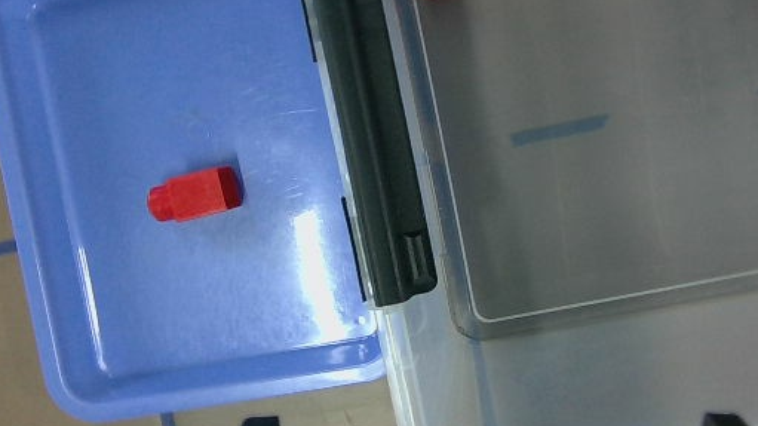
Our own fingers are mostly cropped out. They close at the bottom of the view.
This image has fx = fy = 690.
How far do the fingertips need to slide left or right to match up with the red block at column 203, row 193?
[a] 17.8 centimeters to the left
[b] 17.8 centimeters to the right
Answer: [a] 17.8 centimeters to the left
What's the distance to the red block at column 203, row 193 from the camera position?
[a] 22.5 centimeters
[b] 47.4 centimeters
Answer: [b] 47.4 centimeters
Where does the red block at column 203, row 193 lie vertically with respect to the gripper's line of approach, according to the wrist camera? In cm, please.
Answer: 1.1 centimeters up
